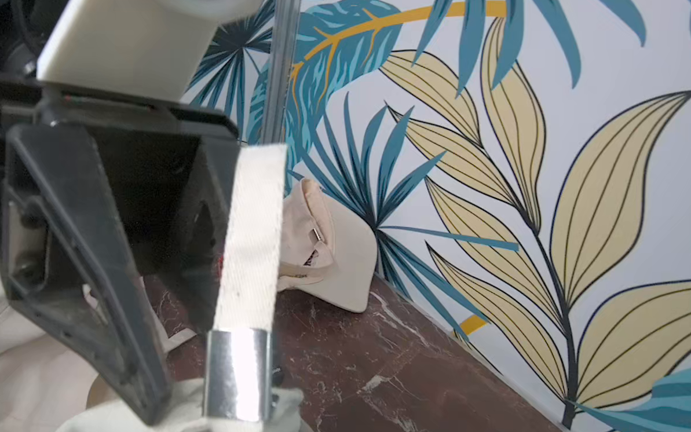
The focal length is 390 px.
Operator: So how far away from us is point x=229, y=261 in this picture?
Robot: 101 mm
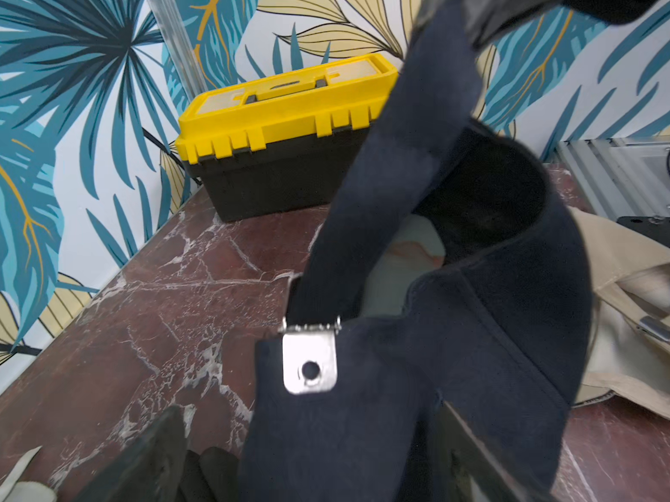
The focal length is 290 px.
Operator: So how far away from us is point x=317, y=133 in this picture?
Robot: 423 mm
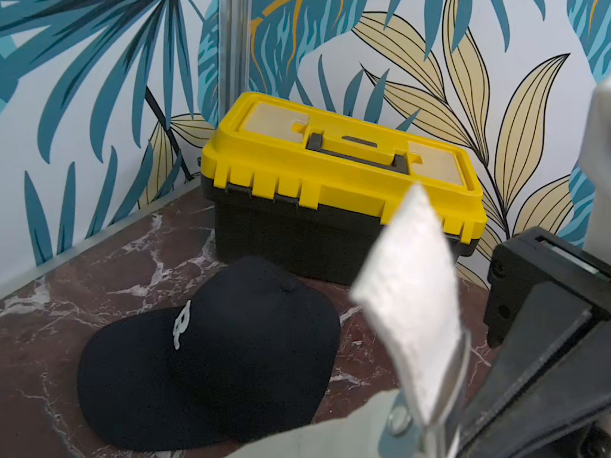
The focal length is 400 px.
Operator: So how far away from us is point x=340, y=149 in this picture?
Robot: 527 mm
